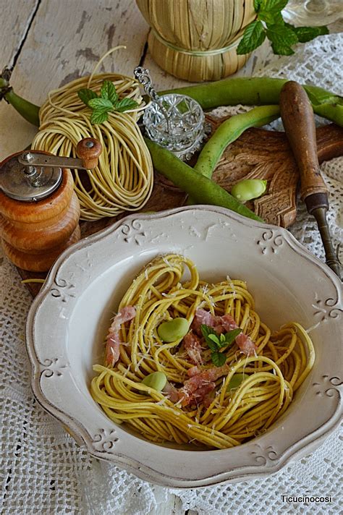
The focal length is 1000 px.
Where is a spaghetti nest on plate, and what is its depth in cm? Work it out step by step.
Position in the image: (197, 361)
Edges: (106, 339), (302, 382)
Size in the image = √((302 − 106)² + (382 − 339)²) = 201 px
Actual size ≈ 15.4 cm
Depth = focal length × actual size / size in the image = 1000 × 15.4 / 201 = 76.6 cm
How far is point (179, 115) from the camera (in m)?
0.935
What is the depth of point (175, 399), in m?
0.762
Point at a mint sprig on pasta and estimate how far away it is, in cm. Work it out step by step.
Position in the image: (105, 102)
Edges: (79, 99), (137, 105)
Size in the image = √((137 − 79)² + (105 − 99)²) = 58 px
Actual size ≈ 5.0 cm
Depth = focal length × actual size / size in the image = 1000 × 5.0 / 58 = 86.2 cm
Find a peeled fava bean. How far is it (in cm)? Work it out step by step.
Position in the image: (249, 189)
Edges: (231, 194), (266, 184)
Size in the image = √((266 − 231)² + (194 − 184)²) = 36 px
Actual size ≈ 3.2 cm
Depth = focal length × actual size / size in the image = 1000 × 3.2 / 36 = 88.9 cm
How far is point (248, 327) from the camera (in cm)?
80.0
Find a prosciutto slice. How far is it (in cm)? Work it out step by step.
Position in the image: (223, 328)
Edges: (195, 312), (256, 348)
Size in the image = √((256 − 195)² + (348 − 312)²) = 71 px
Actual size ≈ 5.6 cm
Depth = focal length × actual size / size in the image = 1000 × 5.6 / 71 = 78.9 cm
